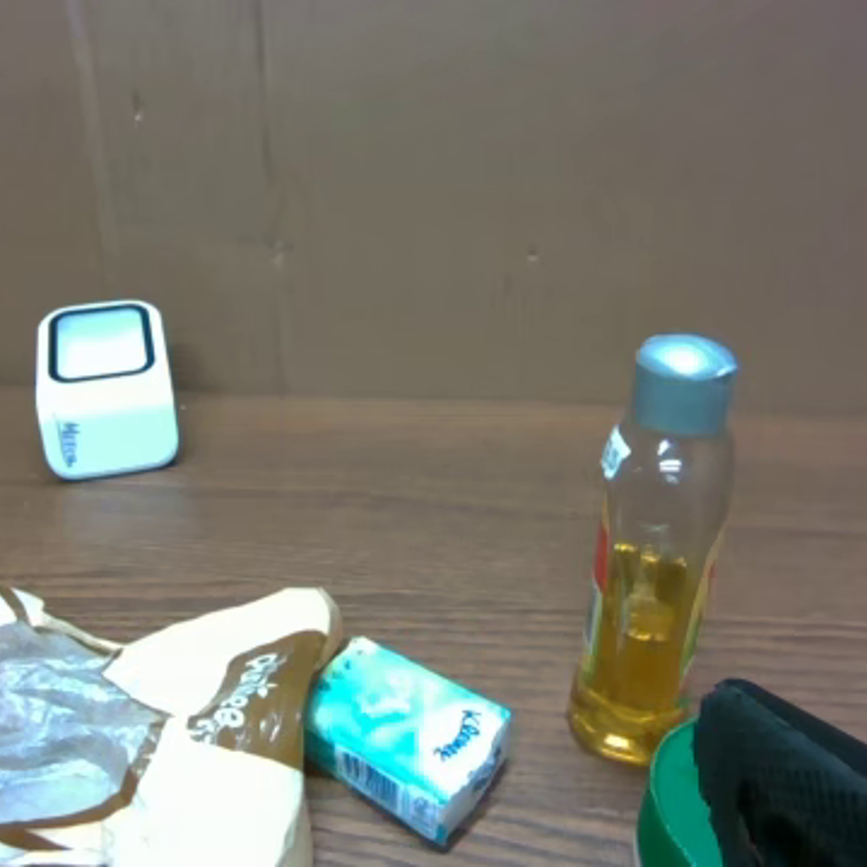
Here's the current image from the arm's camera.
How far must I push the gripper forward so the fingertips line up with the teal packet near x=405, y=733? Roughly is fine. 15 centimetres along the approach axis.
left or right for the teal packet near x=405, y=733 For the teal packet near x=405, y=733, it's right.
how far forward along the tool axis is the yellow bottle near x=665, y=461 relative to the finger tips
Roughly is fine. Roughly 16 centimetres ahead of the tips.
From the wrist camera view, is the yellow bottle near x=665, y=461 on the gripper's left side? nope
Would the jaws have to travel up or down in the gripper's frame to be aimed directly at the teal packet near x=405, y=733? For pointing at the teal packet near x=405, y=733, the required vertical shift in the gripper's frame is down.
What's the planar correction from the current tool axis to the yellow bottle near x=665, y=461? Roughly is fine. The gripper should go 11 centimetres to the right and 5 centimetres down.
